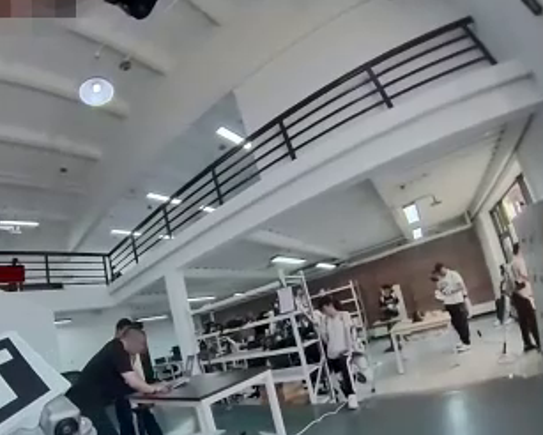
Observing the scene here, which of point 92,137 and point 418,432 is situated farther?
point 92,137

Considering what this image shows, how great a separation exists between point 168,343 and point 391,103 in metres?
6.815

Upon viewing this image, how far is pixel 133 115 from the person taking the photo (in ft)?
17.605

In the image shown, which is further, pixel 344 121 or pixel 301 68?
pixel 301 68

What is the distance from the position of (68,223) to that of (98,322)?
3.685m

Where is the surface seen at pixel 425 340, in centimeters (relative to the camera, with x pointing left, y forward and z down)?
(-361.2, 525.8, 258.5)

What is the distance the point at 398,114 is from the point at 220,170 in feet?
8.777

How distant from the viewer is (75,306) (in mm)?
4301

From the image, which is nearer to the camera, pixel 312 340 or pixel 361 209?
pixel 312 340

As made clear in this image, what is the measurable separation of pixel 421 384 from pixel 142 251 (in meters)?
5.383

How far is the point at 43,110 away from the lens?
4.304 m

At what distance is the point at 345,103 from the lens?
3.168 meters

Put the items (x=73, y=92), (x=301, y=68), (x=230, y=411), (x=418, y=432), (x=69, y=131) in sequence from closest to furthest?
(x=418, y=432)
(x=230, y=411)
(x=301, y=68)
(x=73, y=92)
(x=69, y=131)

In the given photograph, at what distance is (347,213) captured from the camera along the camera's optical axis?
4.595 metres

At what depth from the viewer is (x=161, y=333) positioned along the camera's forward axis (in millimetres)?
6095

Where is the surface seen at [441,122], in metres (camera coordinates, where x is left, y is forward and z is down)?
(-1.584, 2.399, -0.962)

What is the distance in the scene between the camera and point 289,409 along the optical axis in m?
2.552

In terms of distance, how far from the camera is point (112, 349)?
1708 mm

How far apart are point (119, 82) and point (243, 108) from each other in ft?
8.794

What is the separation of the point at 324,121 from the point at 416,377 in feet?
11.786

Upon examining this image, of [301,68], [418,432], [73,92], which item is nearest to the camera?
[418,432]

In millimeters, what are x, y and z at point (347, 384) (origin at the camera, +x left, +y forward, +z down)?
(-864, 2428, 1725)

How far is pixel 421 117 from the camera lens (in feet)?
8.179
